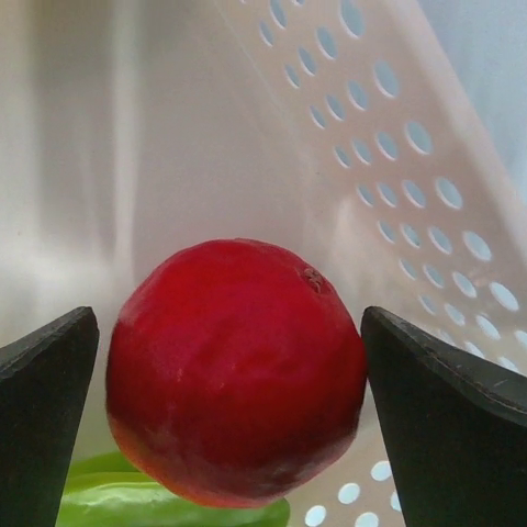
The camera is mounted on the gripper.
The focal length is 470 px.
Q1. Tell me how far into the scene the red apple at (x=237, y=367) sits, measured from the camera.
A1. Approximately 10.7cm.

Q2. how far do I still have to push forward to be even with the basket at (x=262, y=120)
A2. Estimated 6.6cm.

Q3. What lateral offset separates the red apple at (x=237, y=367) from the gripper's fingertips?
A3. 0.2cm right.

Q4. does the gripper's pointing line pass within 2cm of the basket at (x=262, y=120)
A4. no

